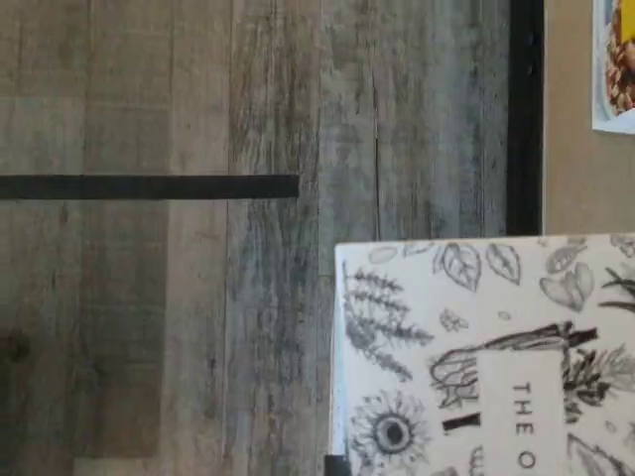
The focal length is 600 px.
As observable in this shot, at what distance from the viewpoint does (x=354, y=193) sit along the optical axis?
0.479 meters

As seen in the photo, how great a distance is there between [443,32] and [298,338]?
27.4 cm

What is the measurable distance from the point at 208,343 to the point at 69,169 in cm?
17.4

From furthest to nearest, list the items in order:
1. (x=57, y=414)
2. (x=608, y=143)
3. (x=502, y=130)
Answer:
(x=502, y=130)
(x=57, y=414)
(x=608, y=143)

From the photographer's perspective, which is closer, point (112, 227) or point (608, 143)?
point (608, 143)

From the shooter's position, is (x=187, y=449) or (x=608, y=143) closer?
(x=608, y=143)

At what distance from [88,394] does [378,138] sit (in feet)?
0.986

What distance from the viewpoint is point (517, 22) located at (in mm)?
484

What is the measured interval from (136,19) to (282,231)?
0.205 m

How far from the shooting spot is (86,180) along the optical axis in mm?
470

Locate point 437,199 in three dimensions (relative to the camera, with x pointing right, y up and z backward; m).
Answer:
(0.090, 0.040, -0.482)

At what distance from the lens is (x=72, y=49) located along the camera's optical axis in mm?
476

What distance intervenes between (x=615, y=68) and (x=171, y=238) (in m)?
0.335

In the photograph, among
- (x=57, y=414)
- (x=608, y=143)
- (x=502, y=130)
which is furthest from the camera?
(x=502, y=130)

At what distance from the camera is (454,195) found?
0.483 m

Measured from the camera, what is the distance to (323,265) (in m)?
0.473

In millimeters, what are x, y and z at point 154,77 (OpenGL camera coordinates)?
(-136, 136, -478)

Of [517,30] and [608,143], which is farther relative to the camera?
[517,30]

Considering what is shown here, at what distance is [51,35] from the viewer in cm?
47.6

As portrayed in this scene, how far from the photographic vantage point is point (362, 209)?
0.478 m

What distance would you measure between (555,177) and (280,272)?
21.3 centimetres

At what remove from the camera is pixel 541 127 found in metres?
0.421

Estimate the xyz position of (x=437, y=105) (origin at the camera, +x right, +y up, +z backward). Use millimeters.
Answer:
(90, 116, -487)
